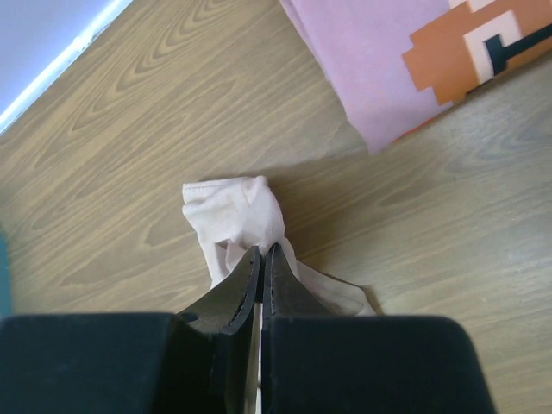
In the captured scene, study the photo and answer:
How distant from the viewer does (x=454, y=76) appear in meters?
0.172

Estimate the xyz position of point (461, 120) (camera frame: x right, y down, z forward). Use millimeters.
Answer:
(140, -68, 258)

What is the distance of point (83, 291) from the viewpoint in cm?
46.7

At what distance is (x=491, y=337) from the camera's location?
27.3 centimetres

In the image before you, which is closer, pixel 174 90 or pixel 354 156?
pixel 354 156

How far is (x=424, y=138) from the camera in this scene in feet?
0.888

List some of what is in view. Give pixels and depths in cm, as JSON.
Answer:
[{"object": "tan t-shirt", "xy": [231, 208], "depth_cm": 32.3}, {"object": "pink t-shirt", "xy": [371, 60], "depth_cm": 18.6}]

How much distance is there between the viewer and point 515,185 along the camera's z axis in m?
0.251

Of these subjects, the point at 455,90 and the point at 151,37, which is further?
the point at 151,37

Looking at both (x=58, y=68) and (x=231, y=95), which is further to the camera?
(x=58, y=68)

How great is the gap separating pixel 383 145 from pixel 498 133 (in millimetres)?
112

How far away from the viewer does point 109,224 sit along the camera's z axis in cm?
42.8

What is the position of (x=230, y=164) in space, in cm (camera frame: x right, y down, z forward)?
(-4.8, -4.5, 34.5)

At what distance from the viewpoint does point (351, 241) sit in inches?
12.10

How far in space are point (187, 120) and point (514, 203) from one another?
1.004 ft

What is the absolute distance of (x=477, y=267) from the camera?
26.9 centimetres

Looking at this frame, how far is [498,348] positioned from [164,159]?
1.192 ft

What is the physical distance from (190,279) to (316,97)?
0.789ft
